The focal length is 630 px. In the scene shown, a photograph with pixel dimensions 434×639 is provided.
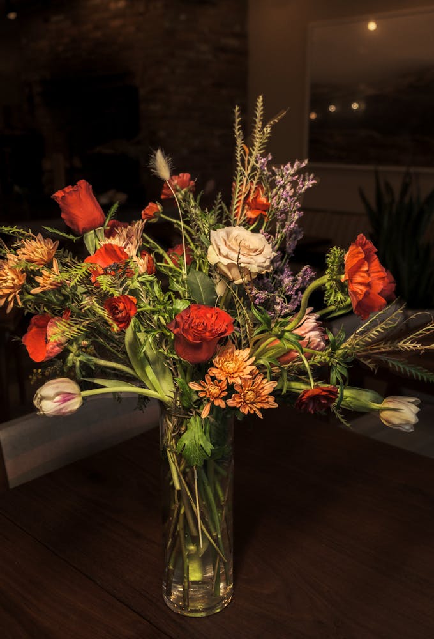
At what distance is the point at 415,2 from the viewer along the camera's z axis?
4.71 meters

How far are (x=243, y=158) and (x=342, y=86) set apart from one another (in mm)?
4928

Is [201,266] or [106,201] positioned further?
[106,201]

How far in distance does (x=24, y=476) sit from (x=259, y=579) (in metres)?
0.55

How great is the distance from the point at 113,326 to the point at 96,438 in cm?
73

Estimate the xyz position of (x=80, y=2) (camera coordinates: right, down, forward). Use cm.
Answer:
(-127, -295, 586)

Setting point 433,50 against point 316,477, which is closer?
point 316,477

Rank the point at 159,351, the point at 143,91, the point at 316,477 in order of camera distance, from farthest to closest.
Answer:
the point at 143,91
the point at 316,477
the point at 159,351

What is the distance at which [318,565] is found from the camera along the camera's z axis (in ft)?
2.95

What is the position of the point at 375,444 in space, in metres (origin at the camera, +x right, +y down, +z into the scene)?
(0.32, 0.25, 1.26)

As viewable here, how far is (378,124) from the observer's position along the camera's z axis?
5.14 meters

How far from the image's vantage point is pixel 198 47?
18.4 ft

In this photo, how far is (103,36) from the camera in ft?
18.9

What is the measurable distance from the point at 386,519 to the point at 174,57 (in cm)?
523

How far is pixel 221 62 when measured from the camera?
5801 mm

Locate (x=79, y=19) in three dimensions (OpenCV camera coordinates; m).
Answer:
(-1.29, -2.82, 5.91)

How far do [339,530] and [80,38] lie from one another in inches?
236

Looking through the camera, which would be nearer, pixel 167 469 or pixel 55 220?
pixel 167 469

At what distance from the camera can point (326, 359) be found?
2.25ft

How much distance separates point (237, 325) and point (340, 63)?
508 cm

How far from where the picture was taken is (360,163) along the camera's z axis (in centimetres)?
530

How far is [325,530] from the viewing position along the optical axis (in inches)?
38.5

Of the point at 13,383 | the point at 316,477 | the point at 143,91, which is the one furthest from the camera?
the point at 143,91
